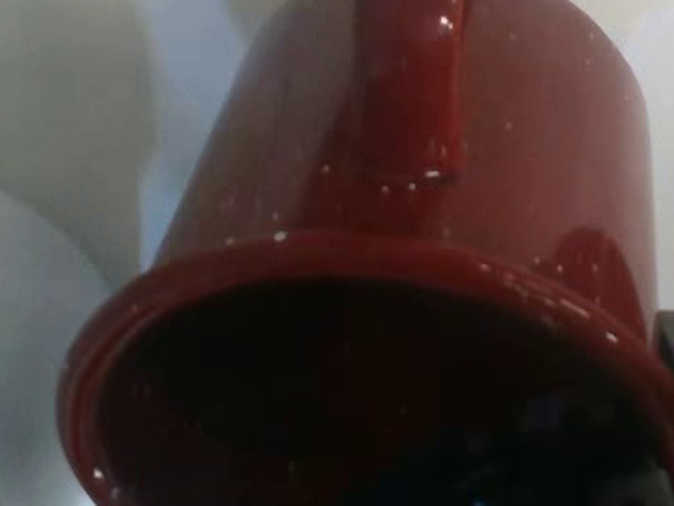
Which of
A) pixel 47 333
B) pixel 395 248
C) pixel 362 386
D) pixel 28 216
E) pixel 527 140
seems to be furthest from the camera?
pixel 28 216

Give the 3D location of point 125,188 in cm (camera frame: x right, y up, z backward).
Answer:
(-5.2, 1.6, -28.2)

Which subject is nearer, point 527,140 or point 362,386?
point 527,140

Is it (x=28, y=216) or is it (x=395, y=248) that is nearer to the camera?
(x=395, y=248)

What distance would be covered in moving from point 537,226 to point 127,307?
2.03 inches

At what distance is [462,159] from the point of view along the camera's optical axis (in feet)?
0.461

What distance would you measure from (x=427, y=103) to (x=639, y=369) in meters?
0.041

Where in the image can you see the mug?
(457, 155)

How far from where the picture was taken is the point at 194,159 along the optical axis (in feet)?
0.914

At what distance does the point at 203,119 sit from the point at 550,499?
0.537 ft

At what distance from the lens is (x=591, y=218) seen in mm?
146

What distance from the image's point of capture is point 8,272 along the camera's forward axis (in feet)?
0.820

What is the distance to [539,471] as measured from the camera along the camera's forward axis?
0.440 ft

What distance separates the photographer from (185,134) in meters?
0.276

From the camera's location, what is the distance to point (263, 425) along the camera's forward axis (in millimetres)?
206

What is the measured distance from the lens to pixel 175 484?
0.613 feet

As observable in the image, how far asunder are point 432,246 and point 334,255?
1.1 centimetres

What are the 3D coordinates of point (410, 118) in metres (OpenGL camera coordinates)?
(0.009, 0.016, -0.134)
